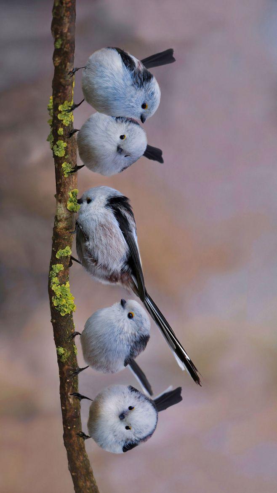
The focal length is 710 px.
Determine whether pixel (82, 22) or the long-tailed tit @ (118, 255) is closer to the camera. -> long-tailed tit @ (118, 255)
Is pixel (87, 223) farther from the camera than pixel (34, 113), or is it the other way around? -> pixel (34, 113)
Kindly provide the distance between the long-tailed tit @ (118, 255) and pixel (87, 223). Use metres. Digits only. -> 0.028
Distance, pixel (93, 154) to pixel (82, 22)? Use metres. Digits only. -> 0.188
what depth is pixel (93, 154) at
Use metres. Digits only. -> 0.424
